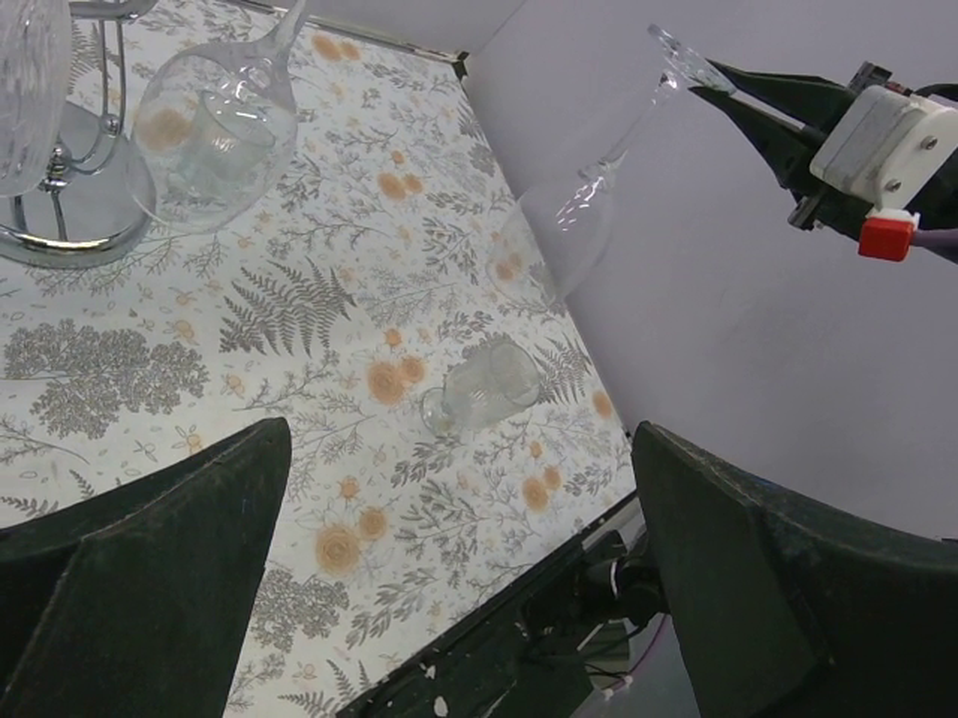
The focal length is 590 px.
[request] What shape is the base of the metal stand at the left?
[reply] The base of the stand is round.
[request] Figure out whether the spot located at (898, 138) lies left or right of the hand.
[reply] right
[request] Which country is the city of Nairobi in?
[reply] Nairobi is in Kenya.
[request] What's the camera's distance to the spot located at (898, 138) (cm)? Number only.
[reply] 24.6
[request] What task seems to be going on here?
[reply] Moving glassware with robot grippers
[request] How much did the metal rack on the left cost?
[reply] Can't tell from the photo
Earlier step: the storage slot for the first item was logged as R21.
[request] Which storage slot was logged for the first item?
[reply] The first item's storage slot was logged as R21.
